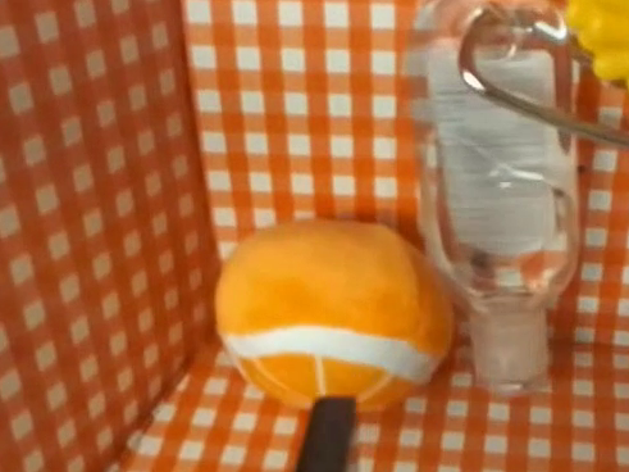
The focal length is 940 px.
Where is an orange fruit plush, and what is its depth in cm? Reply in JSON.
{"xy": [329, 302], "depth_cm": 20.7}
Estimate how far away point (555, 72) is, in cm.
20.5
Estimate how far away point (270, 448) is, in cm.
22.7
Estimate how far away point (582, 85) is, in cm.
21.4
